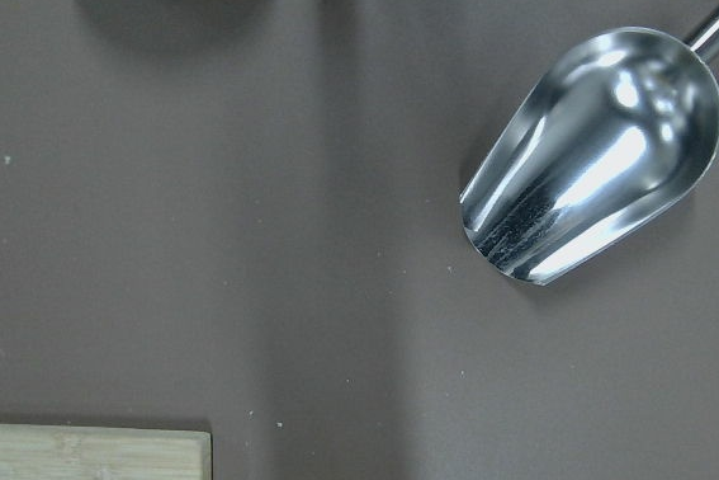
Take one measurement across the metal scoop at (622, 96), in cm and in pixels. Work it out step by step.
Real size ≈ 9.4 cm
Opposite edges: (575, 46), (700, 178)
Size in pixels = √((700 − 575)² + (178 − 46)²) = 182 px
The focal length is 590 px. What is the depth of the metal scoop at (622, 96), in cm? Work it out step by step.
Distance from the camera = focal length × real size / size in pixels = 590 × 9.4 / 182 = 30.5 cm
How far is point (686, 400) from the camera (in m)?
0.343
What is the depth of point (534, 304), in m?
0.350
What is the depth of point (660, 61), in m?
0.300
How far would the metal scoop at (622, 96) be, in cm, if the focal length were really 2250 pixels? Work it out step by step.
Distance from the camera = focal length × real size / size in pixels = 2250 × 9.4 / 182 = 116.2 cm
